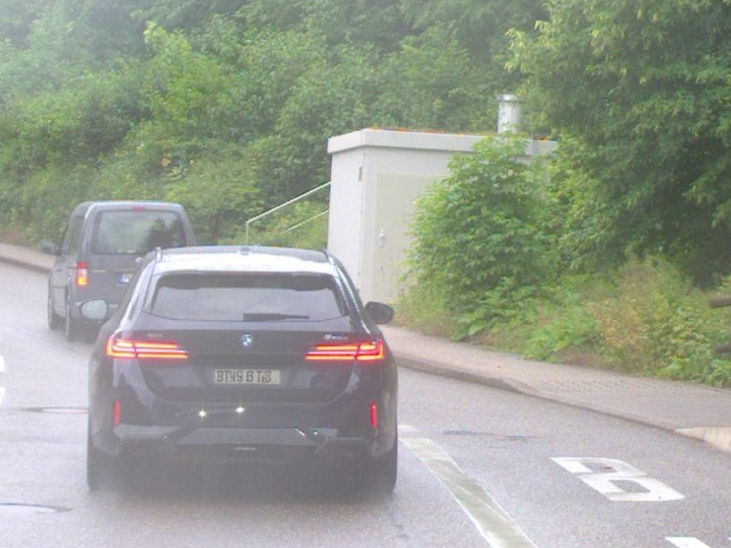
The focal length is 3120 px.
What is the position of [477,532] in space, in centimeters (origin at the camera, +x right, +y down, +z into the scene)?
(62, 142, 1729)

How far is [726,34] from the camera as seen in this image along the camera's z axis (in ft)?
119

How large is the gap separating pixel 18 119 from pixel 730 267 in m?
40.9

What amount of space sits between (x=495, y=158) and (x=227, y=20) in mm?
26936

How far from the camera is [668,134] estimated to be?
36.7 meters

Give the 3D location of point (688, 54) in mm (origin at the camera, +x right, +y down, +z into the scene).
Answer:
(3748, -2527, 36119)

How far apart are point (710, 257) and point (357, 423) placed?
2136 centimetres

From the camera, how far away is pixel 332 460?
58.5ft

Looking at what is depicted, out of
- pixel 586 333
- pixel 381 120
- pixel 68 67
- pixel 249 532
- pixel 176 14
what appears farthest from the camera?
pixel 68 67

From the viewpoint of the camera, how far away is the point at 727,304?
34348 mm

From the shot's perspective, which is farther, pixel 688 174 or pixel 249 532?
pixel 688 174

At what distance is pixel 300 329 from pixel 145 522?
1.40 meters

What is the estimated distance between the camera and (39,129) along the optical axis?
75.5 metres

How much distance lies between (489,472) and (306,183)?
1379 inches

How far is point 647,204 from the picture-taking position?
37.4 metres

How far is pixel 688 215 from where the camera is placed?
3701cm

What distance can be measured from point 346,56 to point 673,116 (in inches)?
933

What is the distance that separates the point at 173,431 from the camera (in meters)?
17.9

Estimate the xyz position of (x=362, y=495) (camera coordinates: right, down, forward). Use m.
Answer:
(-0.02, 1.27, 17.91)

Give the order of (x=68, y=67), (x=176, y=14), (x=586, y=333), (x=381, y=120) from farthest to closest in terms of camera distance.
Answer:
(x=68, y=67)
(x=176, y=14)
(x=381, y=120)
(x=586, y=333)

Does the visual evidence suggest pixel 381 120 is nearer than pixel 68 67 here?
Yes

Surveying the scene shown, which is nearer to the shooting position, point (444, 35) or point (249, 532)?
point (249, 532)

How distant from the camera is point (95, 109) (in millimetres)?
65562
